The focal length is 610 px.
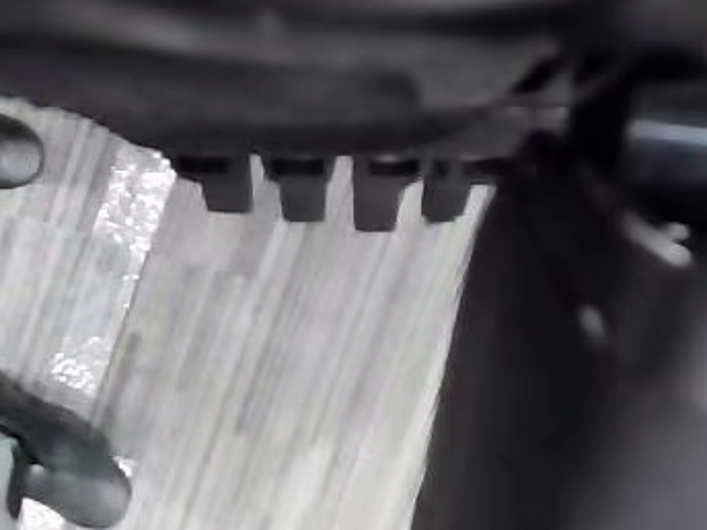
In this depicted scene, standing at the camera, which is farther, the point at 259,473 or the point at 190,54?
the point at 259,473

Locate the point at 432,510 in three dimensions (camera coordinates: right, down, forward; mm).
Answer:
(9, 29, 71)

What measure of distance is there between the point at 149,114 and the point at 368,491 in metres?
0.83

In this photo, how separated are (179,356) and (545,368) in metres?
0.65

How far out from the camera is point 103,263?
1.996 feet

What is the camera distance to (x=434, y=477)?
0.07 metres

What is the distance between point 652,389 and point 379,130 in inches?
1.41

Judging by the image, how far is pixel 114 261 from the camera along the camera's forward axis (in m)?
0.61

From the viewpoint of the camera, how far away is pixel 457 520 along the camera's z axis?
65 millimetres

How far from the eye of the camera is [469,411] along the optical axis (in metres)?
0.07

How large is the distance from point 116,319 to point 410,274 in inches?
13.46

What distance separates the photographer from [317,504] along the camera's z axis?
2.612 feet

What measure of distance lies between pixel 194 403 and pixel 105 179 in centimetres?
26.5

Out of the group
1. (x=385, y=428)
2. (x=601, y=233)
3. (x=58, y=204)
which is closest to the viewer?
(x=601, y=233)

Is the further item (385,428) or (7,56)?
(385,428)

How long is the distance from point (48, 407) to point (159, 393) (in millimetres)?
116

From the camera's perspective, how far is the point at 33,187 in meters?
0.57

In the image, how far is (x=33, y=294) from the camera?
59.1cm

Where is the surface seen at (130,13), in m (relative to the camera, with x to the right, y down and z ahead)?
(-0.018, -0.020, 0.049)

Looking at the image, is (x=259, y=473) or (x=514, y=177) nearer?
(x=514, y=177)

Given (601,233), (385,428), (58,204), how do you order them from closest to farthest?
(601,233) → (58,204) → (385,428)

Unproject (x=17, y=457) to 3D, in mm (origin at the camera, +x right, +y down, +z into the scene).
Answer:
(-302, 173, 541)

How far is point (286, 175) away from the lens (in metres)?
0.11
